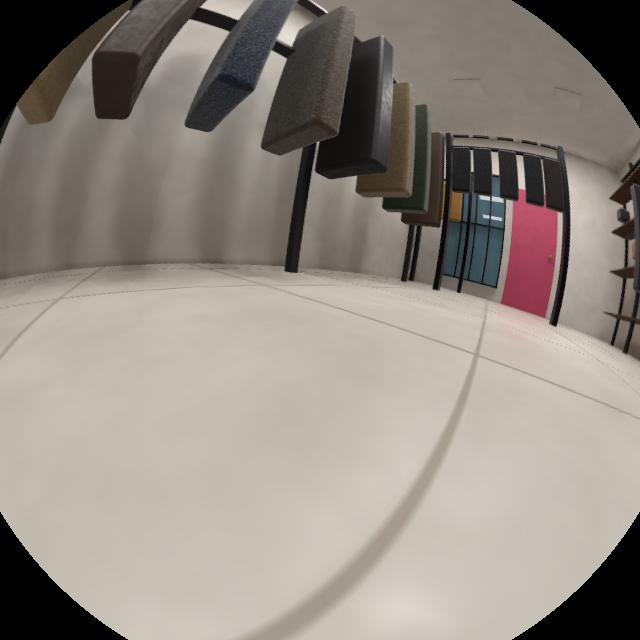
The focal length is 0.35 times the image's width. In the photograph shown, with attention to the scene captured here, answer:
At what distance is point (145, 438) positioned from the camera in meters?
0.087

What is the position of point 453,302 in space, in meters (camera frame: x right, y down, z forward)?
(0.784, -0.103, 1.159)

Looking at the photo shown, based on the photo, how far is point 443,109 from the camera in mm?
2239

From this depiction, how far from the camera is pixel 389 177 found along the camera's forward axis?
1.380 meters

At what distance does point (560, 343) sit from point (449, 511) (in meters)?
1.043

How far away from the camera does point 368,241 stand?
2.772 meters

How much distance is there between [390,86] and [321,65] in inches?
25.48

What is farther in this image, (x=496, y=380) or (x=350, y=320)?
(x=350, y=320)

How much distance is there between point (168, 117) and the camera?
0.796m

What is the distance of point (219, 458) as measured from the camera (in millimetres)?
93

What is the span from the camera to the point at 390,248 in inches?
128.17

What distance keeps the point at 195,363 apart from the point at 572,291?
474.5 centimetres

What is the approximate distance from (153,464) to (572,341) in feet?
5.267

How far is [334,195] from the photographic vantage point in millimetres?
2106

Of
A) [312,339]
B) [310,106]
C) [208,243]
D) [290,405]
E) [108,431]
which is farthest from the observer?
[208,243]

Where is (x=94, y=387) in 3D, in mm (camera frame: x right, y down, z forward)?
(-173, 52, 104)

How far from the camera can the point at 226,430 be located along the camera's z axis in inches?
4.51

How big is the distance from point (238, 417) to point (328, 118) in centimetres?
110.5

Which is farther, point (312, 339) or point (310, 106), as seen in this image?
point (310, 106)

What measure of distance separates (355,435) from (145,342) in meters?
0.229

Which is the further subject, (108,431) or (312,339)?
(312,339)

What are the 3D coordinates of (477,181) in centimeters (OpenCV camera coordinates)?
(165.4, -145.4, 163.3)

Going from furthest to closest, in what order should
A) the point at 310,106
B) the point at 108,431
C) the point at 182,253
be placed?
the point at 182,253
the point at 310,106
the point at 108,431
